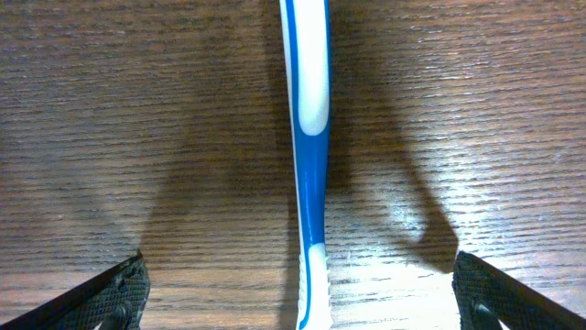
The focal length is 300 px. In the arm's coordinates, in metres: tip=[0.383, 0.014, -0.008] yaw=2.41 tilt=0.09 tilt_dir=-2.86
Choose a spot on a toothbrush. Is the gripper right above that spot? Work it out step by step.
Toothbrush: pixel (304, 13)
Spot straight below the gripper: (289, 265)
Error right in the picture ≈ 0.003 m
Error up in the picture ≈ 0.073 m
Picture right, in the arm's axes = (cos(yaw), sin(yaw)) = (cos(2.41), sin(2.41)) = (-0.744, 0.668)
Picture up, in the arm's axes = (-sin(yaw), cos(yaw)) = (-0.668, -0.744)
Move = error right × picture right + error up × picture up = 0.003 × (-0.744, 0.668) + 0.073 × (-0.668, -0.744) = (-0.051, -0.052) m
Target = tip + move = (0.383, 0.014) + (-0.051, -0.052) = (0.332, -0.038) m
Length of the move = √((-0.051)² + (-0.052)²) = 0.073 m
Lined up (within 0.02 m)? 0.073 ≥ 0.02, so no
